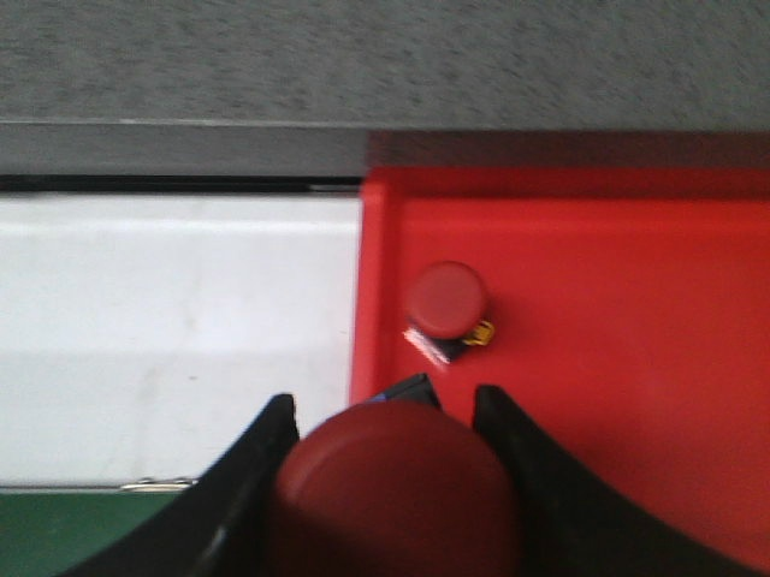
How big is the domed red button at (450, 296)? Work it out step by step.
Real size ~ 3.7 cm
Opposite edges: (419, 328), (475, 272)
Size in pixels = sqrt((475 - 419)**2 + (328 - 272)**2) = 79 px
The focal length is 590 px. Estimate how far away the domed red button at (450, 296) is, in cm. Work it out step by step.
Depth = focal length * real size / size in pixels = 590 * 3.7 / 79 = 27.6 cm
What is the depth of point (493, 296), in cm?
35.2
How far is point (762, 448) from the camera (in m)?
0.32
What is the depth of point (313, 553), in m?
0.08
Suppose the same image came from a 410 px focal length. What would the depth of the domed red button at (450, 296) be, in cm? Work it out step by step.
Depth = focal length * real size / size in pixels = 410 * 3.7 / 79 = 19.2 cm
